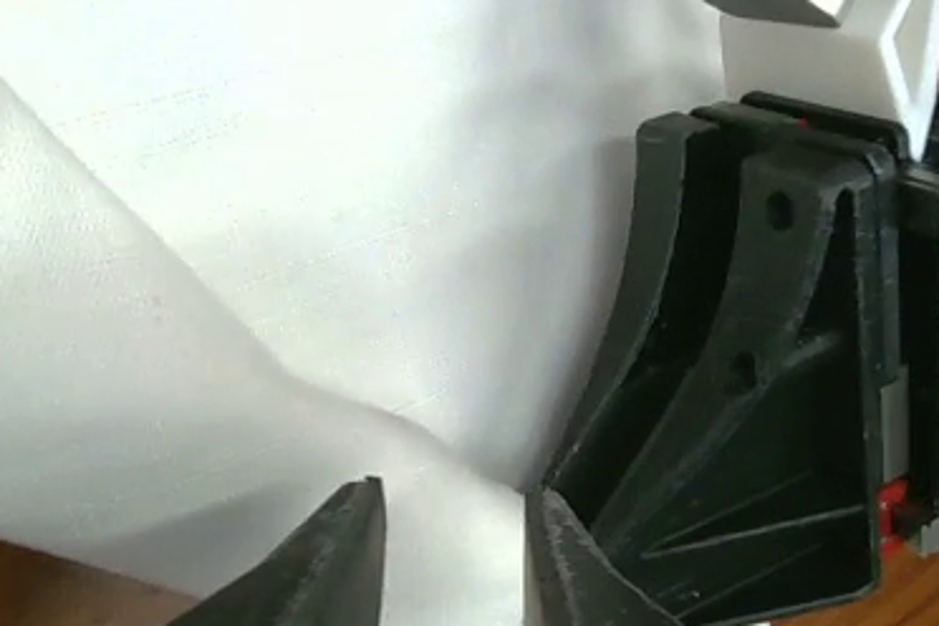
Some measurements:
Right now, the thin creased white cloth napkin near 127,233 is 7.4 centimeters from the gripper tips.
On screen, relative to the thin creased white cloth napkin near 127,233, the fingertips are lower.
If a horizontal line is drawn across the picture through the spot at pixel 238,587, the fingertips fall above it.
